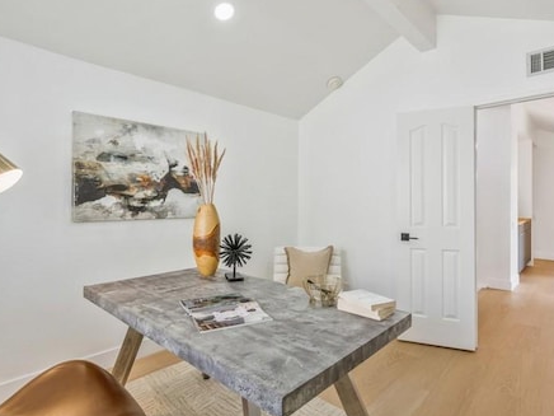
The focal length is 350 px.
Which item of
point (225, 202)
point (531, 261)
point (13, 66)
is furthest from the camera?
point (531, 261)

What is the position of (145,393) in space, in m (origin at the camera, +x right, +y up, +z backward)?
(-0.84, -1.19, -2.28)

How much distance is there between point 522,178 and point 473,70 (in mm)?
4777

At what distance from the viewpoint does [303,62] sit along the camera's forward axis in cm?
318

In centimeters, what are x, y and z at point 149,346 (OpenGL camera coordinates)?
(-102, -111, -285)

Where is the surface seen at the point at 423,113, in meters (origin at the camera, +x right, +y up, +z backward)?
(1.28, 0.82, -2.96)

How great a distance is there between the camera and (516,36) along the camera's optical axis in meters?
2.52

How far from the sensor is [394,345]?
2.99m

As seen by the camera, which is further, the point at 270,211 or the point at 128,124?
the point at 270,211

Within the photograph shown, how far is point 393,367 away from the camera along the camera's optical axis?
2.59 m

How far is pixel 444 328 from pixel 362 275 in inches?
35.2

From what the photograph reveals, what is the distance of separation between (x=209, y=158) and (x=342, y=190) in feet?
6.30

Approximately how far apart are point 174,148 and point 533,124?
261 inches

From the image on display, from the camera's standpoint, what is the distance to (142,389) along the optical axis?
7.62 feet

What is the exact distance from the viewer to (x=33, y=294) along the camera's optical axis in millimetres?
2290

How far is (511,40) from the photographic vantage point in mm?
2549

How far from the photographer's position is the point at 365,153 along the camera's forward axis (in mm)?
3478

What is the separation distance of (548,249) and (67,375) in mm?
8412

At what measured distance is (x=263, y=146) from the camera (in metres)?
3.72

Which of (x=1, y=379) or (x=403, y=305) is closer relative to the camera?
(x=1, y=379)

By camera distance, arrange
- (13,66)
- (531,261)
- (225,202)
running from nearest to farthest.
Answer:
1. (13,66)
2. (225,202)
3. (531,261)

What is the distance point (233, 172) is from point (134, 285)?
172 cm

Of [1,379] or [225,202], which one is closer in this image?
[1,379]
